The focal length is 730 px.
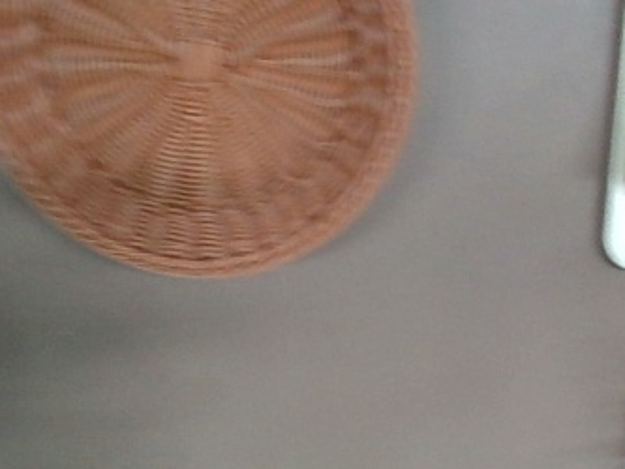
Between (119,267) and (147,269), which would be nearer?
(147,269)

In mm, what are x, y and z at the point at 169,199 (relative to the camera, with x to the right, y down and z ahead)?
(-106, -25, 562)

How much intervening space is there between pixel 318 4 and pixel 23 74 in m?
0.209

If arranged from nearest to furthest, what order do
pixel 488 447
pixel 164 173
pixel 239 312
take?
pixel 164 173 < pixel 239 312 < pixel 488 447

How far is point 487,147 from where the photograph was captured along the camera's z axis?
0.571 metres

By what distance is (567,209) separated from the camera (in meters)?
0.587

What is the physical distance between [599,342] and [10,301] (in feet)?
1.624

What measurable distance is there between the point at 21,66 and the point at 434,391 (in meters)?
0.411

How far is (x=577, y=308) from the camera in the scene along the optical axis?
0.612m

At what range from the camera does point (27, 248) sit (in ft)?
1.917

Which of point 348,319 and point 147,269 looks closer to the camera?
point 147,269

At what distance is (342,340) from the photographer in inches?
24.17

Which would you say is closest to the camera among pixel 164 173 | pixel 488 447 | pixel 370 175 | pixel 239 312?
pixel 370 175

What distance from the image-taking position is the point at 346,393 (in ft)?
2.063

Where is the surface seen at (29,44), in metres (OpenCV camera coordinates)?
(-0.192, -0.129, 0.524)

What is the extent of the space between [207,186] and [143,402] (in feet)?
0.657

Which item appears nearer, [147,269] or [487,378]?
[147,269]

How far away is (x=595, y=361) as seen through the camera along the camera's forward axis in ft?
2.056

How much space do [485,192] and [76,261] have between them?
0.329 m

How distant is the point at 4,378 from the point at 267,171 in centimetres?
28.1

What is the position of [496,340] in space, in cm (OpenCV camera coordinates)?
(16.0, 9.2, 61.9)

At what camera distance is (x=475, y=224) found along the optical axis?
1.930 ft

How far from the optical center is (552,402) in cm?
63.7
